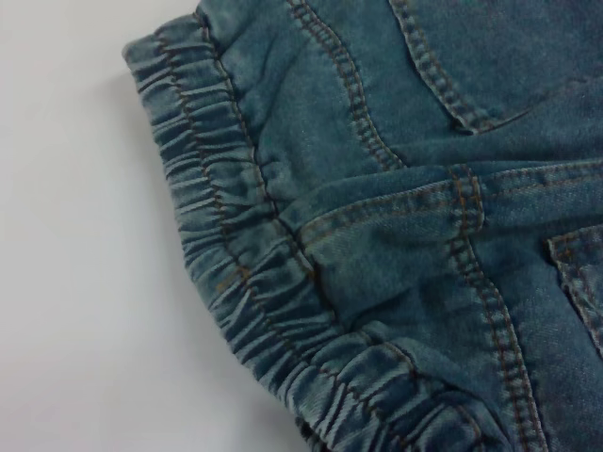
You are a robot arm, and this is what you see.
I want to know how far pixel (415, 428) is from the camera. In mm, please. Roughly 202 millimeters from the viewpoint.
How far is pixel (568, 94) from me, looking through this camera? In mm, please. Depth: 257 millimeters.
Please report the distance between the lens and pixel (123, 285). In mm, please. Pixel (123, 285) sits about 239 millimeters away.
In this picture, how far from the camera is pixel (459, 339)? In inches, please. Its depth is about 8.8 inches.
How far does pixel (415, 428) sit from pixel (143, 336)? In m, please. Around 0.110 meters, point to point.
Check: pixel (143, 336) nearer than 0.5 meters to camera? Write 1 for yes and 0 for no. 1
